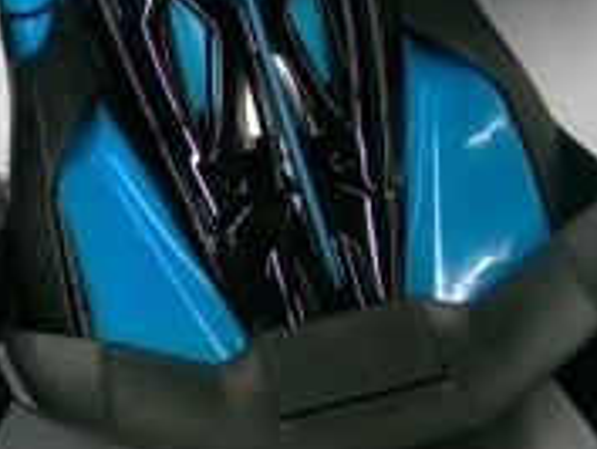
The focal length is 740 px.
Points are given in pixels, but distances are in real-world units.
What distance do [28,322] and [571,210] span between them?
2.14 inches

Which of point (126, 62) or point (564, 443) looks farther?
point (564, 443)

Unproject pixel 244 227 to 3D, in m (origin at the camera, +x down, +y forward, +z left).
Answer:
(0.000, 0.071, 0.005)

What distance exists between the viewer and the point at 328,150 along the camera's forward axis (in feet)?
0.244

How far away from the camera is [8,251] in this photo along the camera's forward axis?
2.95 inches

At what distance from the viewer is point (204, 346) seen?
0.073m

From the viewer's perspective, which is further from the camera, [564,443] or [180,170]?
[564,443]

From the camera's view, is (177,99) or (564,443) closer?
(177,99)

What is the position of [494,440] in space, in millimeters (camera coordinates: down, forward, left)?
(29, 106, -26)

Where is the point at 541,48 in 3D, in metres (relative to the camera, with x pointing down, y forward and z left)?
(-0.029, 0.126, -0.040)

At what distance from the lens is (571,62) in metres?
0.125

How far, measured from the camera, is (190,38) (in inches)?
3.00

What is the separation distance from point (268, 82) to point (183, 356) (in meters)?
0.029

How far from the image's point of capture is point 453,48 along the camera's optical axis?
0.080 metres

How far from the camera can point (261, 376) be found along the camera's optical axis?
0.072 m

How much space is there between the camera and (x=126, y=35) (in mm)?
76

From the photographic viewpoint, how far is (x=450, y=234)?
0.239 feet

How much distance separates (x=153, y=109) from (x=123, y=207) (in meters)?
0.011

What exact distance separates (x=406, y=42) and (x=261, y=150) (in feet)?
0.068

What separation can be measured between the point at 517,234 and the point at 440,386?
0.053 feet

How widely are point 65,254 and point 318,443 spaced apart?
0.097 feet
